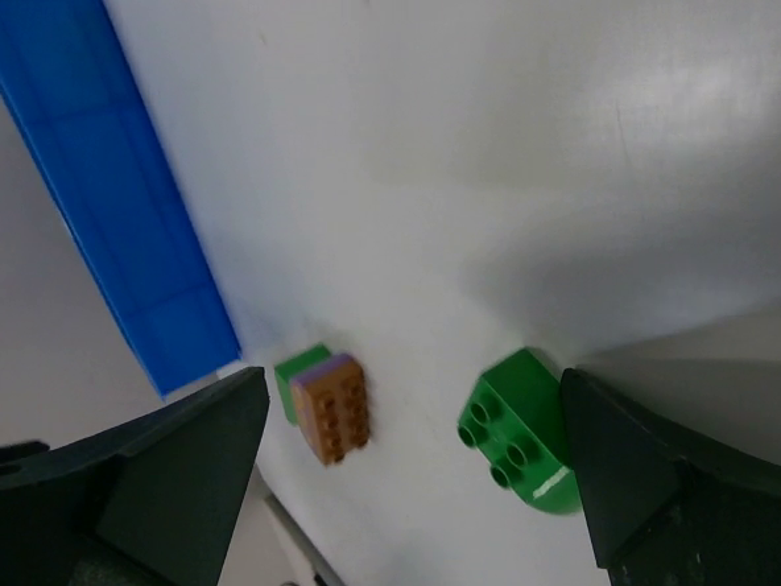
If the orange-brown block near (330, 392) were moved farther out on its current side of the gripper, which way would it go in the image, right or left? Answer in JSON. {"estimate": "left"}
A lid slides in horizontally and hides the orange-brown block near (330, 392) only after hiding the small green plastic block near (511, 419). From which side of the image does it enter: right or left? Answer in JSON. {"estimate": "right"}
Say the small green plastic block near (511, 419) is blown leftward. Does it drift toward the middle or the edge of the image? Answer in JSON. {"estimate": "the middle"}
